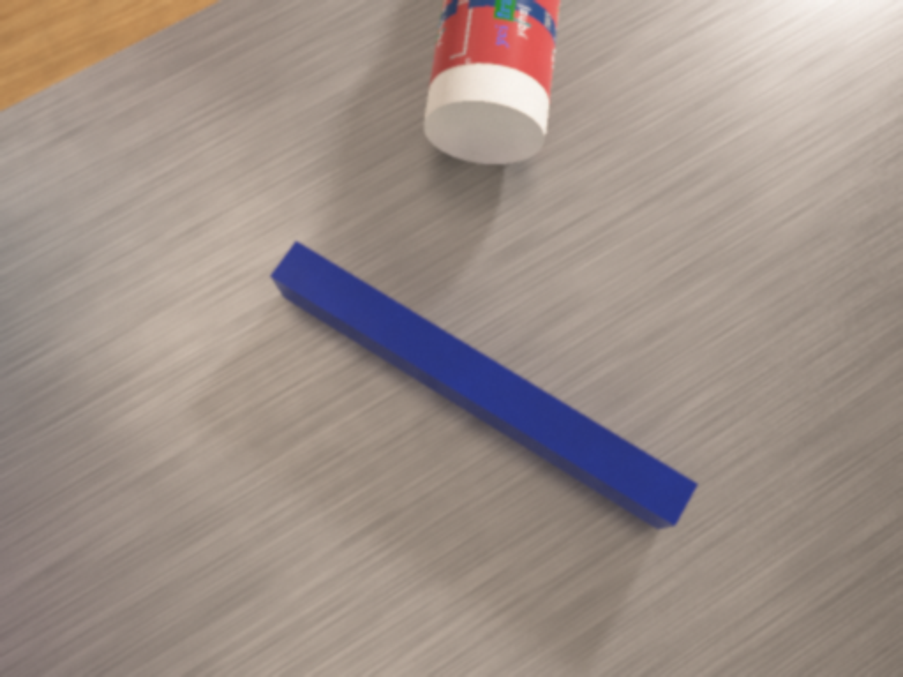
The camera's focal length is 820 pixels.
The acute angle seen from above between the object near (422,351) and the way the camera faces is 57°.
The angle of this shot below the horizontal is 74°.
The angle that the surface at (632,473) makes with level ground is 0°.
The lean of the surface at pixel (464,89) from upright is 69°.
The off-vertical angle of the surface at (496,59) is 86°.
